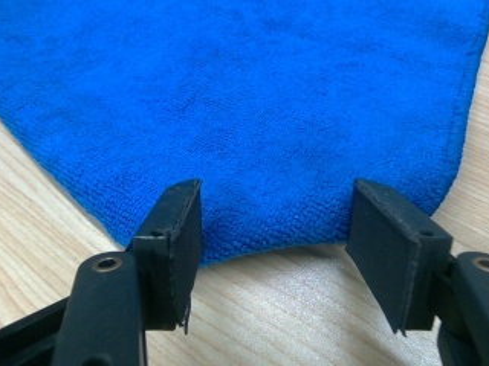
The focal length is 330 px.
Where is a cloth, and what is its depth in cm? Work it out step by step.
Pixel: (229, 99)
Edges: (11, 132), (465, 132)
Span in the image = 465 - 11 = 454 px
Physical span ≈ 20.6 cm
Depth = focal length · physical span / span in the image = 330 · 20.6 / 454 = 15.0 cm
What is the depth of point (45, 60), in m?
0.187
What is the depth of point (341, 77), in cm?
15.6
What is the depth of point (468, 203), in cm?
12.3
